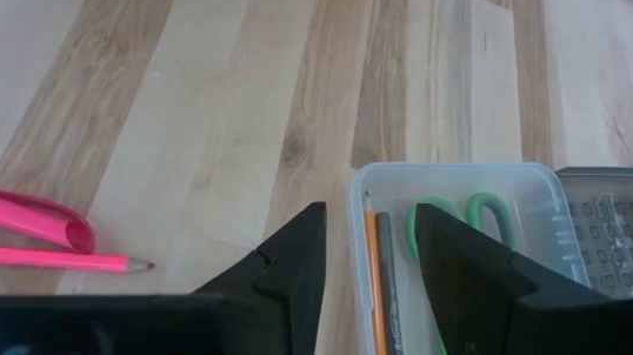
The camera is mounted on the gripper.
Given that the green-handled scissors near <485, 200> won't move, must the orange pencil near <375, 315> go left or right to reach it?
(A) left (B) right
B

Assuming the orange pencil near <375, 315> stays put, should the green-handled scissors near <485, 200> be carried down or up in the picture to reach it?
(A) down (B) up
A

